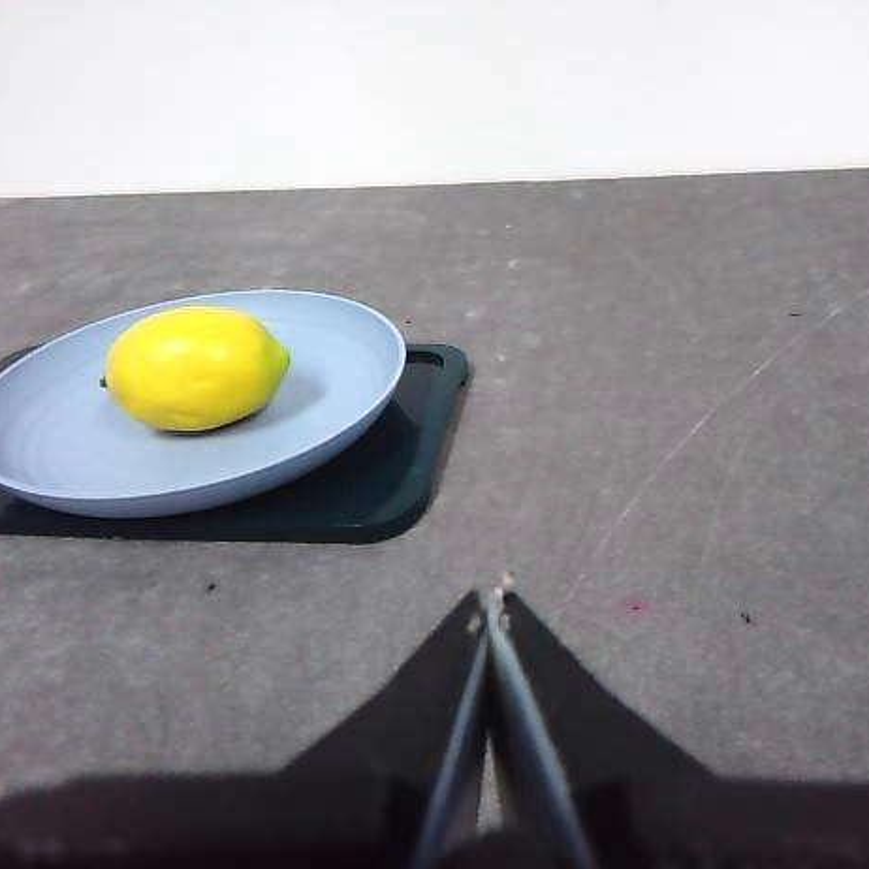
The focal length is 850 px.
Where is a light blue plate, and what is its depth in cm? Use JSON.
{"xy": [42, 442], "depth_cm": 39.8}
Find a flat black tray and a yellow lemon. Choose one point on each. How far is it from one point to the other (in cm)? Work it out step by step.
Flat black tray: pixel (382, 482), depth ≈ 36.8 cm
Yellow lemon: pixel (196, 365), depth ≈ 37.2 cm
Offset across the image ≈ 9.6 cm
Depth offset = 37.2 - 36.8 = 0.4 cm
Total distance = √(offset across the image² + depth offset²) = √(9.6² + 0.4²) = 9.6 cm
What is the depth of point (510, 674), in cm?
10.2
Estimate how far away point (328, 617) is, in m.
0.308
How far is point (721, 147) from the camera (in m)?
0.725
